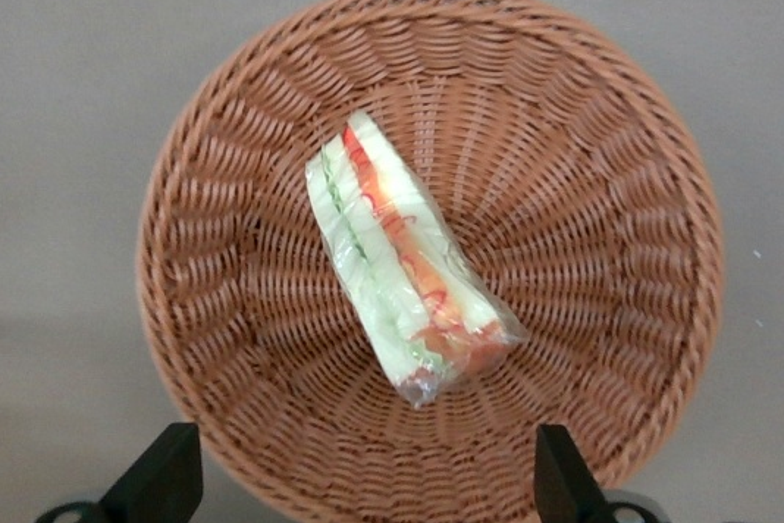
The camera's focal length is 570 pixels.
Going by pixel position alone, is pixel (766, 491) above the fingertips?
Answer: no
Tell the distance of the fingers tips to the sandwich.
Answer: roughly 8.1 cm
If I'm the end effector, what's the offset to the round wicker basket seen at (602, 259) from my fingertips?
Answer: right: 11.8 cm / up: 2.1 cm / forward: 16.1 cm
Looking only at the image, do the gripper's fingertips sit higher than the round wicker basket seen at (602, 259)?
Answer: no
